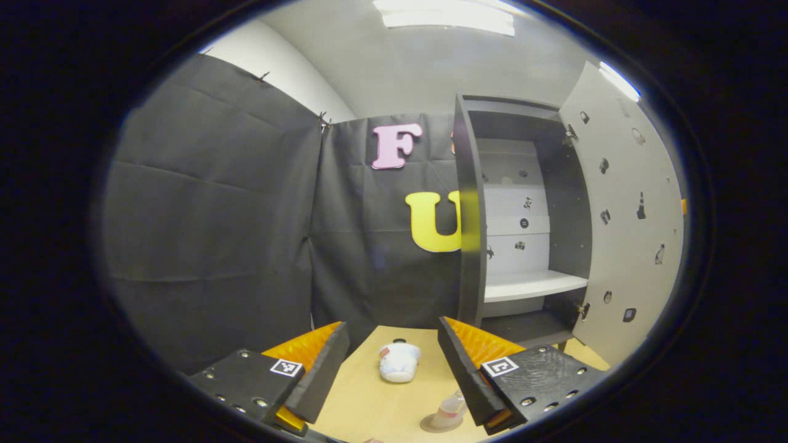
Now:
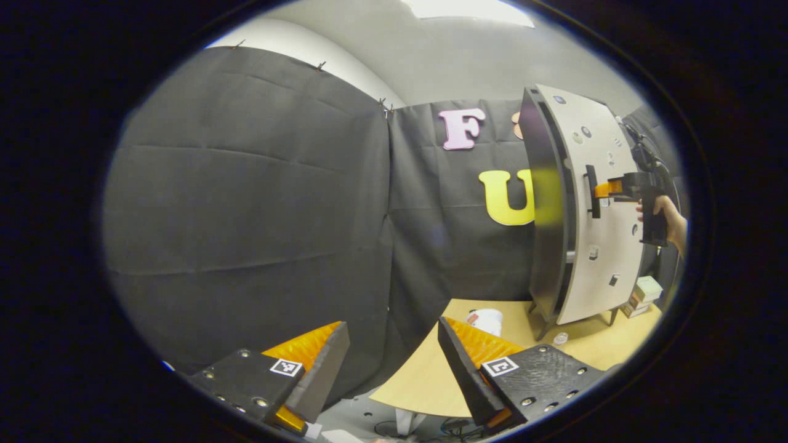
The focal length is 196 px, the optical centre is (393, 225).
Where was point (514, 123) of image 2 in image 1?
[451, 139]
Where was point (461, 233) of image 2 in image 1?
[383, 259]
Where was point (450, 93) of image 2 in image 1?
[404, 111]
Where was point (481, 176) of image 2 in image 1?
[408, 198]
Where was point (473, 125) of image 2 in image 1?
[407, 142]
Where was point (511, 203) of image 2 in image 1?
[439, 228]
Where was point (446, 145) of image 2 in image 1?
[374, 164]
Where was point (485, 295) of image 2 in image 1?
[411, 323]
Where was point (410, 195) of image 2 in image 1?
[332, 217]
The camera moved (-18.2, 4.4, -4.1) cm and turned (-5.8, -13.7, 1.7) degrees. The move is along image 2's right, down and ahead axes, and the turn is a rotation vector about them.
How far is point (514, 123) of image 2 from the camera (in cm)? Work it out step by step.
In image 1: (451, 139)
Lens distortion: too large to triangulate
Estimated depth ~ 89.2 cm
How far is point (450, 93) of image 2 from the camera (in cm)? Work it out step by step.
In image 1: (404, 111)
Lens distortion: too large to triangulate
Estimated depth ~ 213.2 cm
